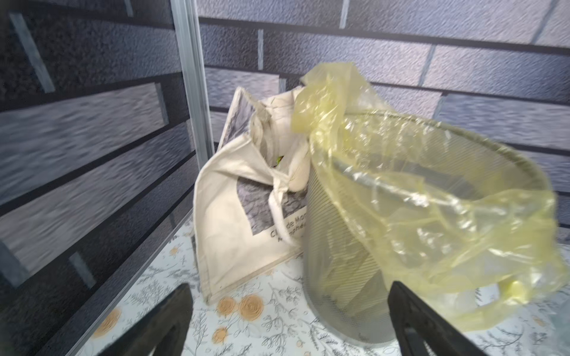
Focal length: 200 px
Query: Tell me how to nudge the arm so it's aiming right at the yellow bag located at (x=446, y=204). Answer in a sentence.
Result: In its own frame, the gripper should go toward the yellow bag located at (x=446, y=204) by 0.102 m to the right and 0.015 m up.
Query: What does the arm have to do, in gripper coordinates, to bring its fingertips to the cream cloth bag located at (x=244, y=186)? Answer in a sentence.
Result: It's 0.075 m to the left, 0.083 m down and 0.242 m forward in the gripper's frame.
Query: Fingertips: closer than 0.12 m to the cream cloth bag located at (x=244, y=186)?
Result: no
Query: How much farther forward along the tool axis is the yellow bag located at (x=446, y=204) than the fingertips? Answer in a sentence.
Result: The approach depth from the fingertips to the yellow bag located at (x=446, y=204) is about 0.046 m.
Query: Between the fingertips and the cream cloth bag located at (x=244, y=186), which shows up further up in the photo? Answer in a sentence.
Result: The cream cloth bag located at (x=244, y=186) is further up in the photo.
